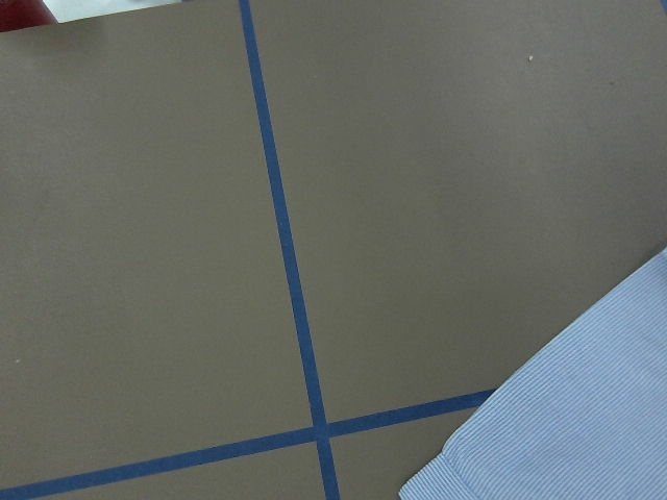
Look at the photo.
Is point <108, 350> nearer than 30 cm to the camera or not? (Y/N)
N
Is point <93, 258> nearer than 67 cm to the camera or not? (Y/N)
Y
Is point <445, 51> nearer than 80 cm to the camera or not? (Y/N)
Y
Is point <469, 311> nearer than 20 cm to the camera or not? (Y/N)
N
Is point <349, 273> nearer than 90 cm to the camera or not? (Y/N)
Y
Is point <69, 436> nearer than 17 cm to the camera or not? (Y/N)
N
